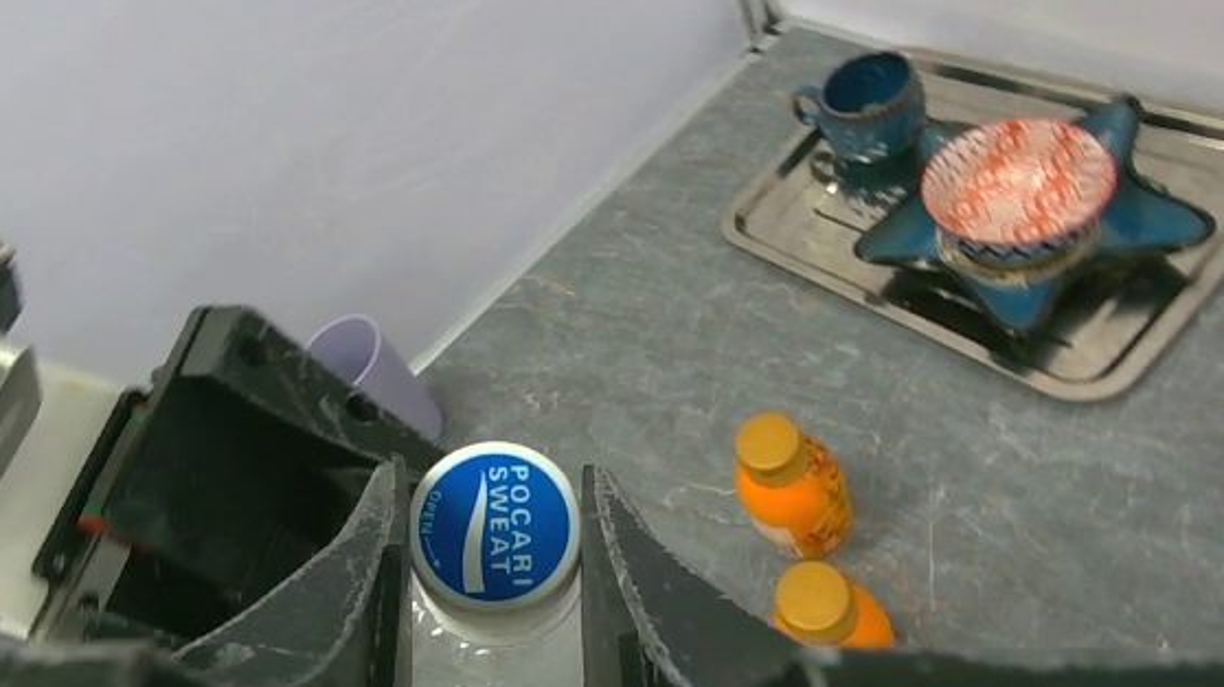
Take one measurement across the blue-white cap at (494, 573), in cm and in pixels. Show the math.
Real span ≈ 3.3 cm
Edges: (494, 442), (494, 644)
Span in pixels = 644 - 442 = 202 px
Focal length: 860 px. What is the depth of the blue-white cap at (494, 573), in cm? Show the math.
Depth = focal length × real span / span in pixels = 860 × 3.3 / 202 = 14.0 cm
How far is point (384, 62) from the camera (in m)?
0.76
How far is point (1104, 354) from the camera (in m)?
0.56
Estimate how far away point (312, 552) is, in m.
0.24
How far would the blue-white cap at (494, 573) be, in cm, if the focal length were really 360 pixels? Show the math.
Depth = focal length × real span / span in pixels = 360 × 3.3 / 202 = 5.9 cm
